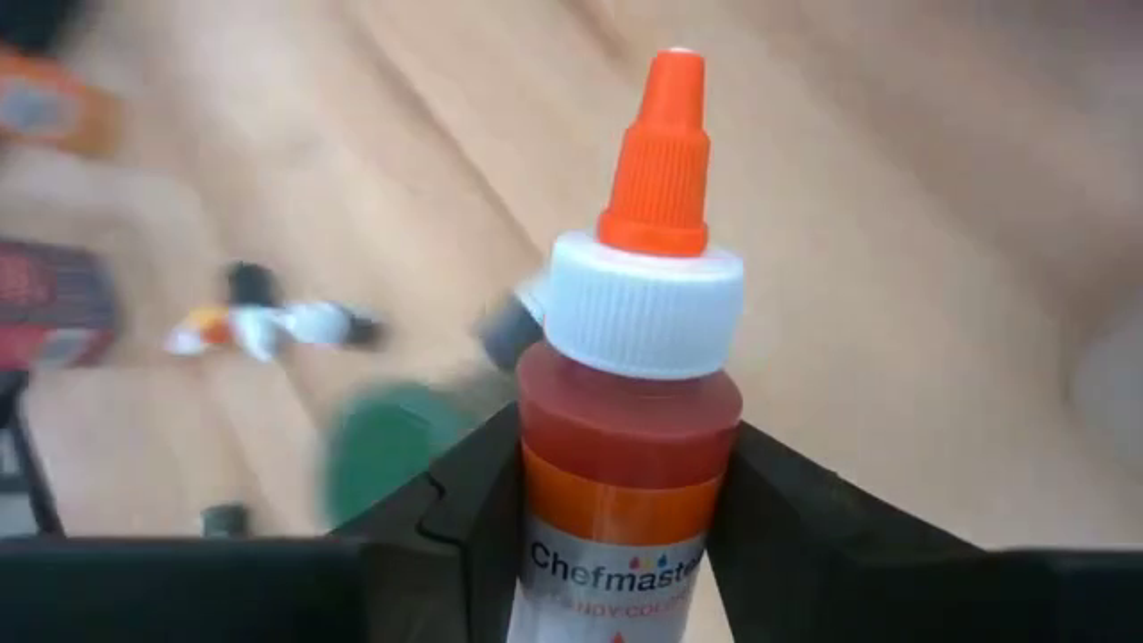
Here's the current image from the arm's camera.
**Where is the small red bottle located with respect to the camera? Answer as x, y, z in centimetres, with axes x right, y down, z forward.**
0.8, 0.9, 7.7

